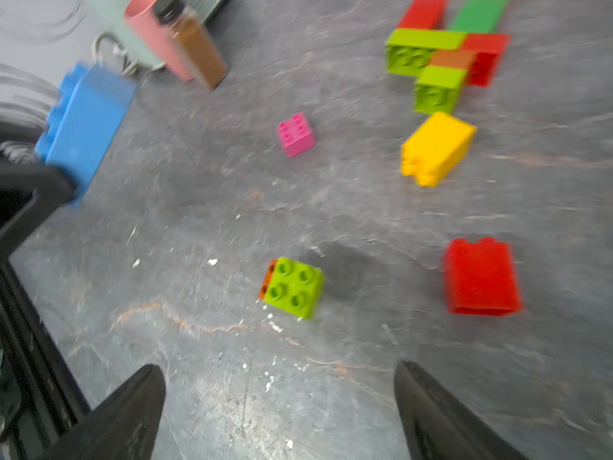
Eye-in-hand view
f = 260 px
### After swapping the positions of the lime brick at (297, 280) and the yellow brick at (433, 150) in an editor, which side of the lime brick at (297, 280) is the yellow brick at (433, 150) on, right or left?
left

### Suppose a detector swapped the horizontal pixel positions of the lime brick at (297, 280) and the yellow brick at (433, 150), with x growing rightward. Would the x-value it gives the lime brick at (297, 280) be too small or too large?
too large

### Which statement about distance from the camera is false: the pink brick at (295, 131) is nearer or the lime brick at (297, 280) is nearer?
the pink brick is nearer

